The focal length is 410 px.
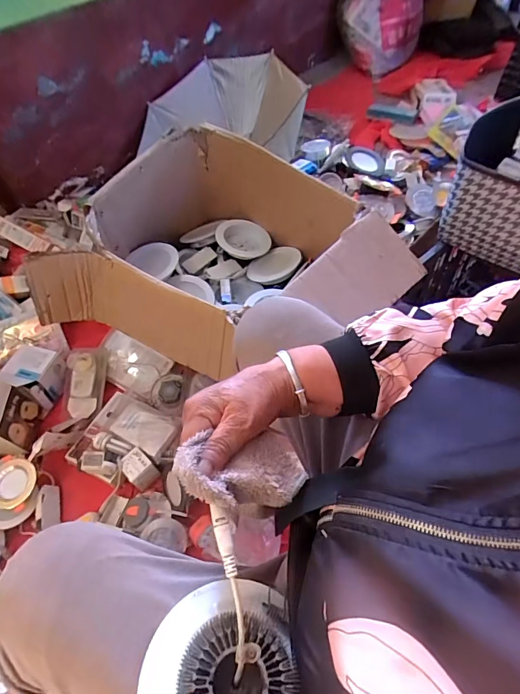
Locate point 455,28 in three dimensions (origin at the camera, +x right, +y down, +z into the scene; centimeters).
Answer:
(101.6, -165.7, 213.3)

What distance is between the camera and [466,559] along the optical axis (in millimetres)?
186

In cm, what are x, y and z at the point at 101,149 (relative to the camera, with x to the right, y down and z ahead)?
(-56.8, -70.7, 147.1)

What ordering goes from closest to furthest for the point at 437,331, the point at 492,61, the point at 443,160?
the point at 437,331, the point at 443,160, the point at 492,61

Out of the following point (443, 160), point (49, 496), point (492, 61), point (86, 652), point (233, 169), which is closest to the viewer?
point (86, 652)

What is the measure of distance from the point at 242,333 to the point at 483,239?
1.782 ft

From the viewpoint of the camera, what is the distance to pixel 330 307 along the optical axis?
696 millimetres

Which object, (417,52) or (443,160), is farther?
(417,52)

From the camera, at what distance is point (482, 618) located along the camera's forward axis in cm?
16.4

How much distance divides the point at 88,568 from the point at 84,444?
0.56 meters

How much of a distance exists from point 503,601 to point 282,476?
18.4cm

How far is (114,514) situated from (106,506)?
23 mm

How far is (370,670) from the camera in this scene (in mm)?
188

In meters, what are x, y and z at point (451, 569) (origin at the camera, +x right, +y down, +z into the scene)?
(0.087, 0.100, 0.185)

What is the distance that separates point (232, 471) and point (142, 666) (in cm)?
15.9

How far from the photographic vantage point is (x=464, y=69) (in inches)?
78.52

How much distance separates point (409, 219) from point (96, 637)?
91.2 cm

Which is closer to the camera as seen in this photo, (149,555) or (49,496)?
(149,555)

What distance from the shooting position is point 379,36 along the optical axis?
82.97 inches

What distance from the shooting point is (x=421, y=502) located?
216mm

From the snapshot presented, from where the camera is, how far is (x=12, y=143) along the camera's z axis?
1270mm

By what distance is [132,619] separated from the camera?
1.049ft
